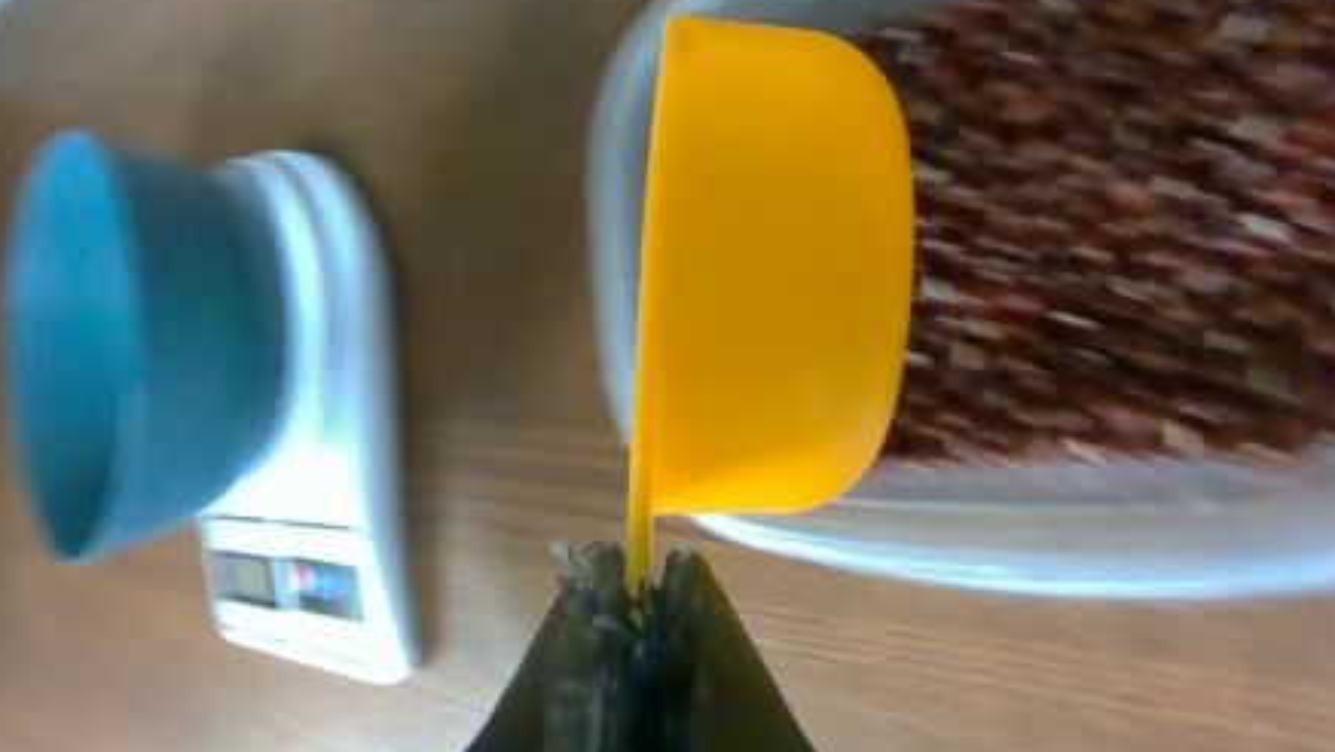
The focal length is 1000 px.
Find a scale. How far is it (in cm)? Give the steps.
Location: (303, 527)
Opposite edges: (277, 153), (312, 665)
Span in the image = √((312 − 277)² + (665 − 153)²) = 513 px
Actual span ≈ 21.8 cm
Distance = focal length × actual span ÷ span in the image = 1000 × 21.8 ÷ 513 = 42.5 cm
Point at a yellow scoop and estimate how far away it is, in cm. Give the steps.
Location: (777, 172)
Opposite edges: (764, 512), (788, 29)
Span in the image = √((788 − 764)² + (512 − 29)²) = 484 px
Actual span ≈ 5.6 cm
Distance = focal length × actual span ÷ span in the image = 1000 × 5.6 ÷ 484 = 11.6 cm
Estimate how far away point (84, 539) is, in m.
0.397
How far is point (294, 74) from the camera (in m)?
0.485
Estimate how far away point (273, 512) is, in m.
0.432
